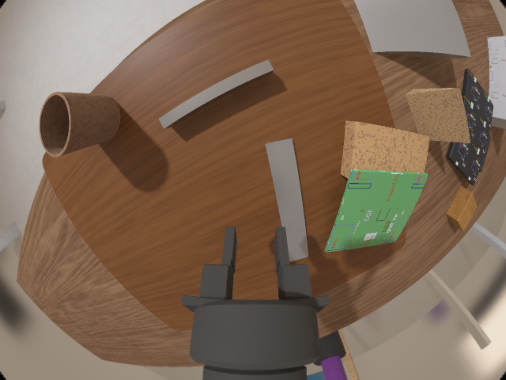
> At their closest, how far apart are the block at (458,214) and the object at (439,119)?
15.7cm
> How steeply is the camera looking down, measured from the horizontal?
69°
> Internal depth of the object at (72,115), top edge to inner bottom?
6.4cm
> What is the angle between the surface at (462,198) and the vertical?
0°
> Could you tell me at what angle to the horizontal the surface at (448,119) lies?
74°
